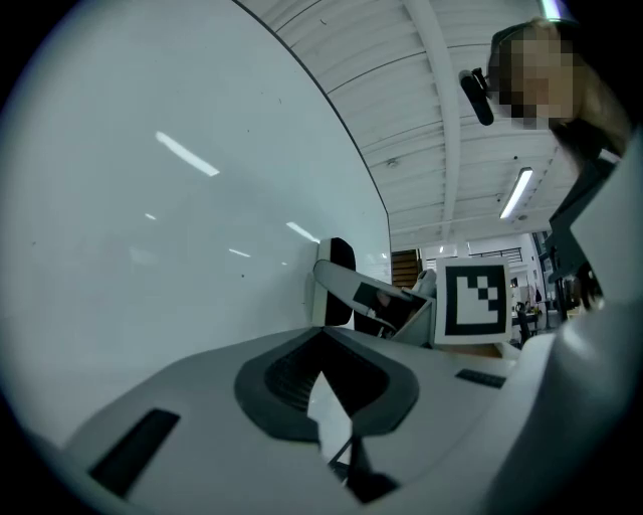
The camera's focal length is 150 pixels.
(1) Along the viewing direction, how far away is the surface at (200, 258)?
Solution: approximately 9.2 centimeters
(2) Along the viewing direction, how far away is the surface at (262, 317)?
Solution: approximately 12.9 centimeters
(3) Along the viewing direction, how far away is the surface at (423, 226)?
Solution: approximately 312.3 centimeters
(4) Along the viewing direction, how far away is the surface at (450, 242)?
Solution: approximately 322.2 centimeters
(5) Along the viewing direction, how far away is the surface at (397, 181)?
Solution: approximately 211.6 centimeters
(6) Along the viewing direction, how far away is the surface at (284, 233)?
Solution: approximately 16.6 centimeters
